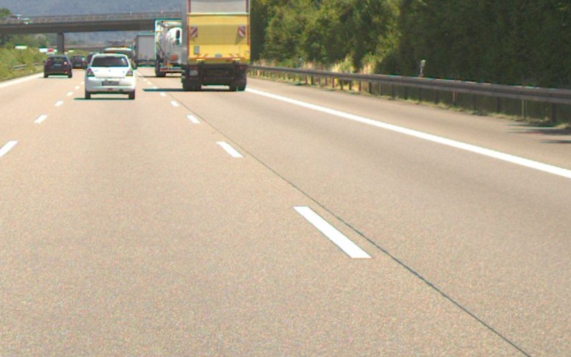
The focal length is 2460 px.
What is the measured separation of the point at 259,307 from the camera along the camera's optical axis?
14.7m

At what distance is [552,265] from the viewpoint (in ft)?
58.9

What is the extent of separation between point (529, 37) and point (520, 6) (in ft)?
3.88

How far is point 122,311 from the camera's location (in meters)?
14.4

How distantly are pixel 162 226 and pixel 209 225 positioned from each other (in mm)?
751

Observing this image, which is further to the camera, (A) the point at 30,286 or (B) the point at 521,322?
(A) the point at 30,286

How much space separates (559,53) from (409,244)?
5367 centimetres

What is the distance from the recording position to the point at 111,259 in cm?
1795

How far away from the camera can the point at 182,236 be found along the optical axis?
20.1m

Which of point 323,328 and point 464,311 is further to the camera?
point 464,311

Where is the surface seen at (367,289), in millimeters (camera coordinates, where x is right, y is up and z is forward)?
(529, -712, 15930)

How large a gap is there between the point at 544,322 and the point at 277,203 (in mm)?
10689

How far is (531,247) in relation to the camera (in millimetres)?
19447

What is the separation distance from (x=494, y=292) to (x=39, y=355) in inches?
167

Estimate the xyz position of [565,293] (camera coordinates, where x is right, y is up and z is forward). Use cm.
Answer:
(178, -72, 1585)

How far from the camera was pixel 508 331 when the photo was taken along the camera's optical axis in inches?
534

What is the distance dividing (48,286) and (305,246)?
149 inches

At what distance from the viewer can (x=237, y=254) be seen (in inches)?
722

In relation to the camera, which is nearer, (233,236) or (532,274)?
(532,274)

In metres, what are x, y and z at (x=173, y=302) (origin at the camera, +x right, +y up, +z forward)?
(-0.68, -0.75, 14.97)

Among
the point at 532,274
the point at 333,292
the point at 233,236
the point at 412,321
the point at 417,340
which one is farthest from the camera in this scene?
the point at 233,236

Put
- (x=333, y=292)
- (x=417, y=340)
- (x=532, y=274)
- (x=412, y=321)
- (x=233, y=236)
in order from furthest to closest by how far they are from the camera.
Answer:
(x=233, y=236), (x=532, y=274), (x=333, y=292), (x=412, y=321), (x=417, y=340)

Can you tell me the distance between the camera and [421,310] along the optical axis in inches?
578
